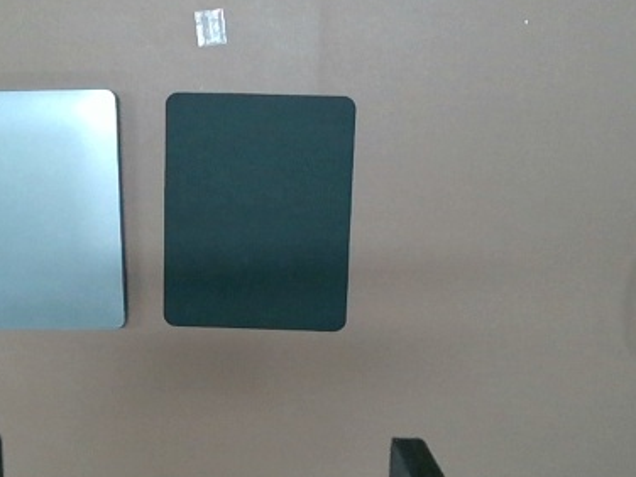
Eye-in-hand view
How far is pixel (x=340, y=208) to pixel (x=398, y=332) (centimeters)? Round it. 12 cm
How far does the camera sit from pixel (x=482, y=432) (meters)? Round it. 0.63 m
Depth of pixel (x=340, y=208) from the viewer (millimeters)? 579 mm
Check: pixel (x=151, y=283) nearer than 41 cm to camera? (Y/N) N
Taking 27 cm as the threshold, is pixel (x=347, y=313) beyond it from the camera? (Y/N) Y
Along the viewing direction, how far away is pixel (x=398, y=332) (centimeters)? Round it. 60 cm
